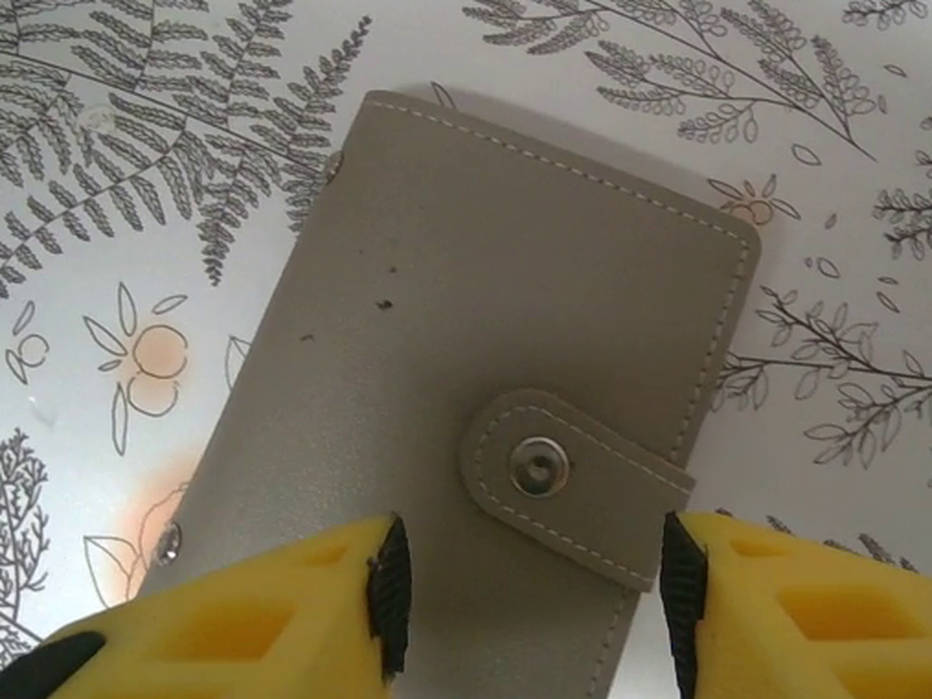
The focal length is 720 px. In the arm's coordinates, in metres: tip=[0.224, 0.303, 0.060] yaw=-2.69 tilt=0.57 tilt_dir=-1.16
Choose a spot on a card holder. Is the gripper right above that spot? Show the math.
Card holder: pixel (489, 311)
Spot straight below the gripper: (532, 507)
Error right in the image ≈ -0.007 m
Error up in the image ≈ 0.033 m
Image right, in the arm's axes = (cos(yaw), sin(yaw)) = (cos(-2.69), sin(-2.69)) = (-0.900, -0.436)
Image up, in the arm's axes = (-sin(yaw), cos(yaw)) = (0.436, -0.900)
Move = error right · image right + error up · image up = -0.007 · (-0.900, -0.436) + 0.033 · (0.436, -0.900) = (0.021, -0.027) m
Target = tip + move = (0.224, 0.303) + (0.021, -0.027) = (0.245, 0.276) m
Length of the move = √(0.021² + (-0.027)²) = 0.034 m
Lined up (within 0.02 m)? 0.034 ≥ 0.02, so no
